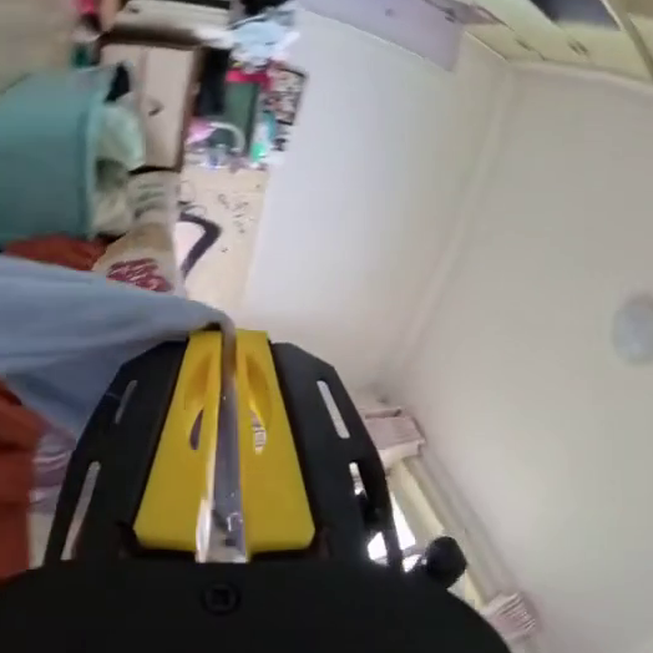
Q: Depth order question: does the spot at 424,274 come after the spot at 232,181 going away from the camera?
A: Yes
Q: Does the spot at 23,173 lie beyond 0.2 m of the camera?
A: Yes
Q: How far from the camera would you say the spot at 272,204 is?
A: ~2.16 m
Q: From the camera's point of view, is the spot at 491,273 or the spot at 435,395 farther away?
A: The spot at 435,395
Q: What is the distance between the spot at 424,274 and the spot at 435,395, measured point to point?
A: ~1.06 m
